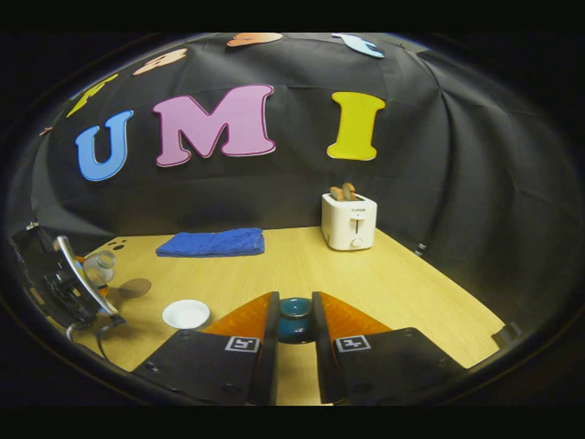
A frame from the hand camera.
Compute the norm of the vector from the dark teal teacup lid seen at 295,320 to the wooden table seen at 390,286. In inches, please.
10.8in.
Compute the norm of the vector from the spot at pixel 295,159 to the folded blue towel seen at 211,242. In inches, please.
14.2in.
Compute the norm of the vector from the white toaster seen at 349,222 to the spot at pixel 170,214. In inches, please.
22.6in.
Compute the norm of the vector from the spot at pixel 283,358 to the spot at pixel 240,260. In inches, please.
12.1in.
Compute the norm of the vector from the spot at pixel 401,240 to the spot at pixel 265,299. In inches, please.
25.7in.
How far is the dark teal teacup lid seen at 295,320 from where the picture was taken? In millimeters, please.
109mm.
